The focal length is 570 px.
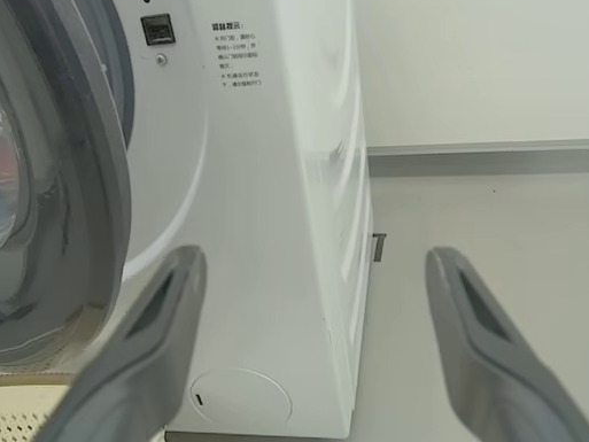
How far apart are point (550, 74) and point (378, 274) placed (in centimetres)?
40.3

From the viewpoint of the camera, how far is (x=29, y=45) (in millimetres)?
245

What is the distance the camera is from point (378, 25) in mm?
853

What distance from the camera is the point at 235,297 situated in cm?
46.5

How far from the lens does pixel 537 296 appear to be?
702mm

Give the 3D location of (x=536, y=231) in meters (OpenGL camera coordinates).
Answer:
(0.342, -0.015, -0.813)

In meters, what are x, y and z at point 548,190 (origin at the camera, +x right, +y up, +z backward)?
(0.396, 0.049, -0.897)

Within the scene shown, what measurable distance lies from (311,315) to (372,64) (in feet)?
1.784

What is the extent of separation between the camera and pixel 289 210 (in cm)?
41.4

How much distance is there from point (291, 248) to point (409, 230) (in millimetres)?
465

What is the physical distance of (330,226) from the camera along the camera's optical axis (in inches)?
17.83

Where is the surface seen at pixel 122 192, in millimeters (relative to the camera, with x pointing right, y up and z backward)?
(-92, 15, -303)

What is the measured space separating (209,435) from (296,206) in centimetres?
30.9

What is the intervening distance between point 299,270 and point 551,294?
40.9cm

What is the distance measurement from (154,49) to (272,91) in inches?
3.21

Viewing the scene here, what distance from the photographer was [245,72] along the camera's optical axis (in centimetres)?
36.0

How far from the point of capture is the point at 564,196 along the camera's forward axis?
876mm

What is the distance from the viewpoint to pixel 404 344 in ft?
2.175
